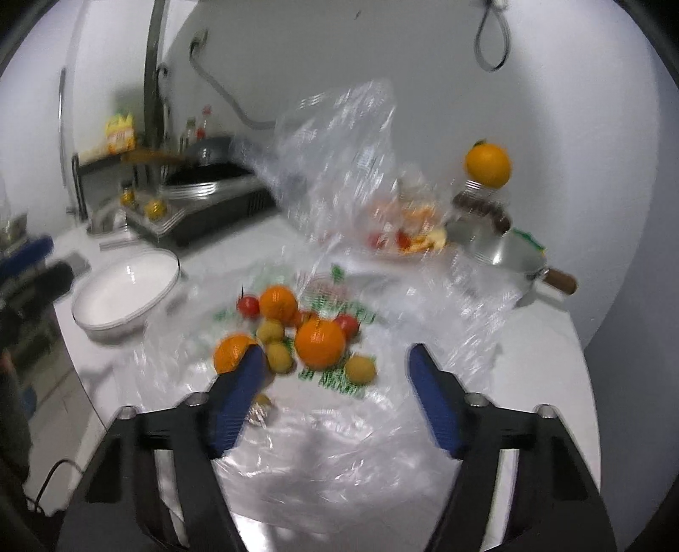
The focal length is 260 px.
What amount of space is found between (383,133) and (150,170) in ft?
3.667

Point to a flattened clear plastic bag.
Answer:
(322, 458)

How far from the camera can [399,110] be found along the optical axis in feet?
1.703

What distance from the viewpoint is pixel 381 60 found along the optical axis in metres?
0.466

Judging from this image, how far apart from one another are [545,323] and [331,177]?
0.381 m

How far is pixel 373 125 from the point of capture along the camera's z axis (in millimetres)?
346

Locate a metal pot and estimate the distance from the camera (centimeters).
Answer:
(504, 255), 29.9 centimeters

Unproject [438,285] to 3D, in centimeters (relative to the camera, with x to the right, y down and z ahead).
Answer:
(9.0, 0.6, 21.8)

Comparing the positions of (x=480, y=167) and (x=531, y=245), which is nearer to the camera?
(x=531, y=245)

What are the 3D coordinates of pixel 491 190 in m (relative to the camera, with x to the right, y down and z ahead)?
(0.303, -0.171, 0.425)

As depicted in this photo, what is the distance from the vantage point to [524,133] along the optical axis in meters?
0.404

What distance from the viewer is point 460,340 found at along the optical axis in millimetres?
180

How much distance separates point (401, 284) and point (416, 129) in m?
0.469

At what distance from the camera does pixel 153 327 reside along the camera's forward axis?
24.1 cm

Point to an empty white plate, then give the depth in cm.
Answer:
(127,293), 28.3 cm

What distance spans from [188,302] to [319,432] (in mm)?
215

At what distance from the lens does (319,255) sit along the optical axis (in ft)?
1.012

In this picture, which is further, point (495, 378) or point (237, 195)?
point (237, 195)

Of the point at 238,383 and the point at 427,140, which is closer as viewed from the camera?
the point at 238,383

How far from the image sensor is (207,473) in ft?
0.141
